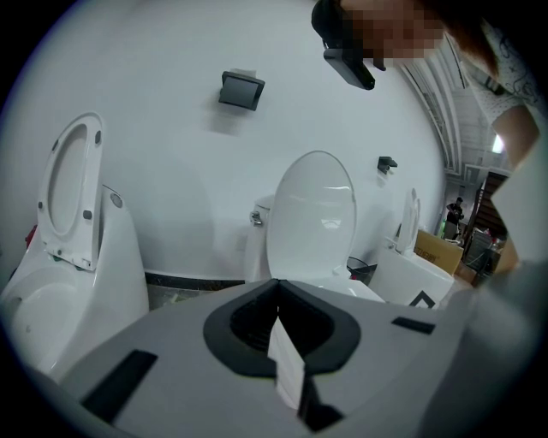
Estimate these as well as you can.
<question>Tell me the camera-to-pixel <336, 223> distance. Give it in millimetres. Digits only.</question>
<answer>434</answer>
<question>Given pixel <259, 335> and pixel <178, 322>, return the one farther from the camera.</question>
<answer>pixel <259, 335></answer>
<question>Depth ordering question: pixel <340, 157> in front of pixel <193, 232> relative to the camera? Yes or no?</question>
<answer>no</answer>
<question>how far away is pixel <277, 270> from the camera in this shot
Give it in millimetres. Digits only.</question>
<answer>371</answer>
